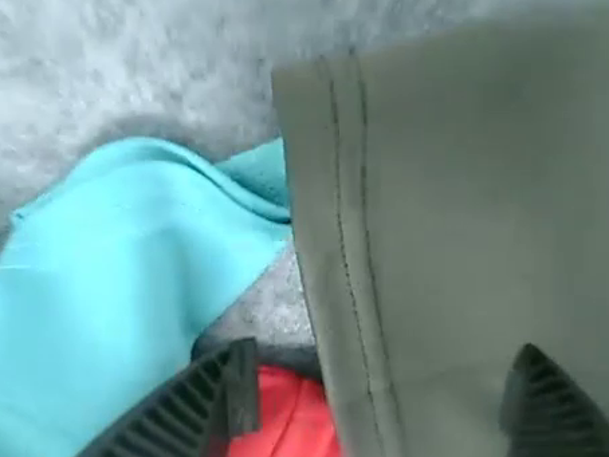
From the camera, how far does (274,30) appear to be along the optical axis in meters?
0.147

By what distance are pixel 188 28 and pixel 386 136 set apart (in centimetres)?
5.5

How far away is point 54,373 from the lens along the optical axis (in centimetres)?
12.5

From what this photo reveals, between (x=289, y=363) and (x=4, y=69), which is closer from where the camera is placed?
(x=4, y=69)

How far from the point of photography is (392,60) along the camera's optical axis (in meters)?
0.150

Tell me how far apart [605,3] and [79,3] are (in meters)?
0.124

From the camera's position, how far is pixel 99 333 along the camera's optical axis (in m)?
0.129

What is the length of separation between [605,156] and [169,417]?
0.121m

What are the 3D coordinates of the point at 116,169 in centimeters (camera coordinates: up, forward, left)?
(1.4, 14.3, 4.4)

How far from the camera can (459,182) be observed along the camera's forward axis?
0.151m

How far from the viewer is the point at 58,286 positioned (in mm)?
134

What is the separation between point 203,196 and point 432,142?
5.9 cm

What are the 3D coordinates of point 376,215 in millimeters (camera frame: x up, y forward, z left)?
(3, 149, -18)

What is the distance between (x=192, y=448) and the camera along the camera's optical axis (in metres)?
0.097

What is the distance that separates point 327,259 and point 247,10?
0.062 m

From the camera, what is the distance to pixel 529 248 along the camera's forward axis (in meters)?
0.151

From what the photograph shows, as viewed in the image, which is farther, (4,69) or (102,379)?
(4,69)

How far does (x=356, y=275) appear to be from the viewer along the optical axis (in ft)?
0.489

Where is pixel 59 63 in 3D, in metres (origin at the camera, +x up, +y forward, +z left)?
(0.040, 0.147, 0.059)

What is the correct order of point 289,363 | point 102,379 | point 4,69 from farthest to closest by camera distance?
point 289,363
point 4,69
point 102,379

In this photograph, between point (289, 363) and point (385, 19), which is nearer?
point (385, 19)

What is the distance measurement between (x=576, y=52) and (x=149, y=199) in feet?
0.355

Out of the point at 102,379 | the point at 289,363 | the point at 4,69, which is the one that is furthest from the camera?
the point at 289,363
